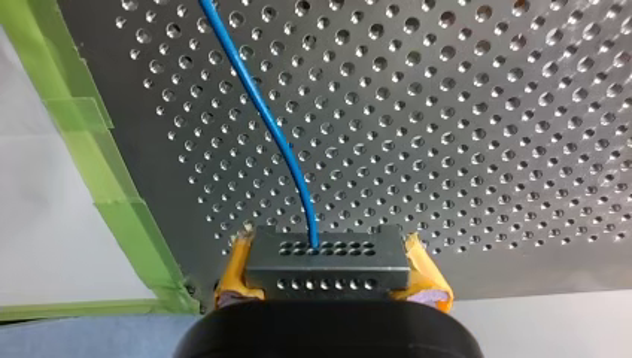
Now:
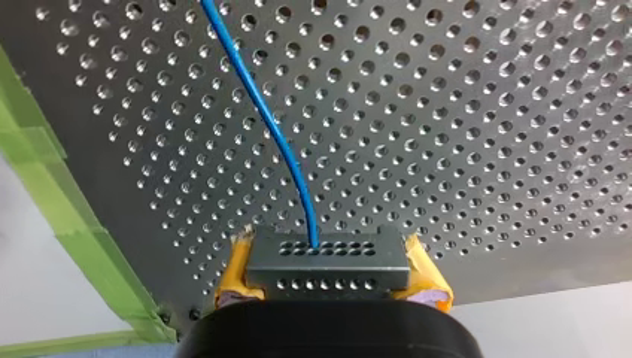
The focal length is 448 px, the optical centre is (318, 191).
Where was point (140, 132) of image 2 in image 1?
[187, 108]
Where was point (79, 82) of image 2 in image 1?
[133, 56]
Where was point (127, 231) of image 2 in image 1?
[163, 204]
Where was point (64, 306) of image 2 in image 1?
[95, 272]
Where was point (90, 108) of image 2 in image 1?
[141, 81]
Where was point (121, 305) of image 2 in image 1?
[150, 274]
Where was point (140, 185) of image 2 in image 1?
[182, 160]
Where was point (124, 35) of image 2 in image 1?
[181, 12]
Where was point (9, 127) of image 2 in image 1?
[61, 95]
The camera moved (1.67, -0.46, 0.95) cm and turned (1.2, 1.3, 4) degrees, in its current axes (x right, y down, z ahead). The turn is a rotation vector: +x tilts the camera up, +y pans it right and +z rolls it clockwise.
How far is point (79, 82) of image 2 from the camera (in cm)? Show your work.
In image 1: (133, 56)
Lens distortion: small
Corrected for the turn = (133, 56) rotated by (-1.2, -1.3, -4) degrees = (113, 78)
Disparity in x = 113 - 79 = 34 px
Pixels from centre = 113 - 318 = -205 px
Depth = (focal length * move right - pixels from centre * move ahead) / disparity = (448 * 1.67 - (-205) * 0.95) / 34 = (748.16 - (-194.75)) / 34 = 942.91 / 34 = 27.7 cm
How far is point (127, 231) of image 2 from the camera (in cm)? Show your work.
In image 1: (163, 204)
Lens distortion: small
Corrected for the turn = (163, 204) rotated by (-1.2, -1.3, -4) degrees = (153, 225)
Disparity in x = 153 - 127 = 26 px
Pixels from centre = 153 - 318 = -165 px
Depth = (focal length * move right - pixels from centre * move ahead) / disparity = (448 * 1.67 - (-165) * 0.95) / 26 = (748.16 - (-156.75)) / 26 = 904.91 / 26 = 34.8 cm
